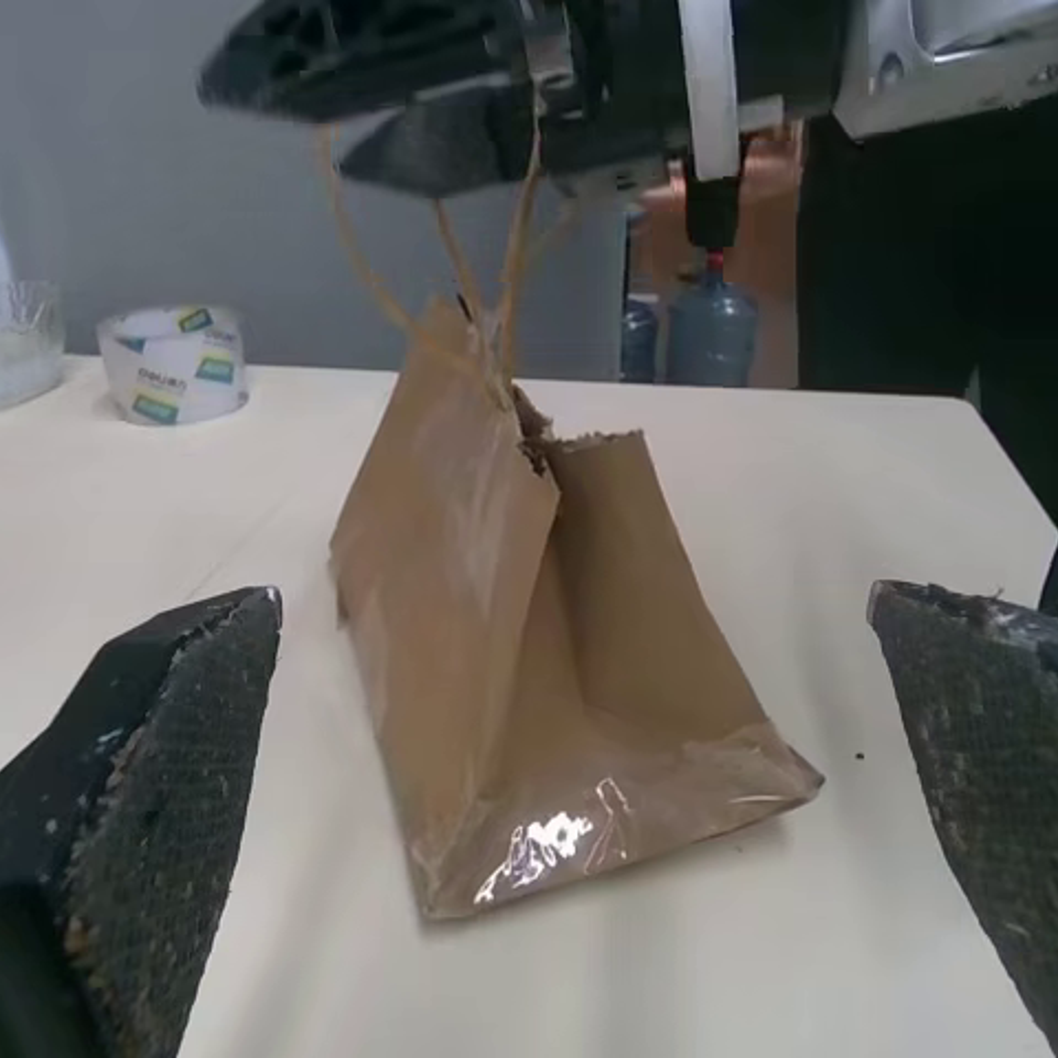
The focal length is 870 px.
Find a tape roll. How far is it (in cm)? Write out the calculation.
Position in the image: (175, 369)
Endpoints: (107, 374), (242, 356)
Span in pixels = sqrt((242 - 107)^2 + (374 - 356)^2) = 136 px
Actual span: about 8.5 cm
Depth = focal length * actual span / span in pixels = 870 * 8.5 / 136 = 54.4 cm
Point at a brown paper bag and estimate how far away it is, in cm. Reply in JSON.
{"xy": [571, 726], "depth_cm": 25.6}
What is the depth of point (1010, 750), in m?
0.075
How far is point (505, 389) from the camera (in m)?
0.235
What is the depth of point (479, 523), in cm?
23.5
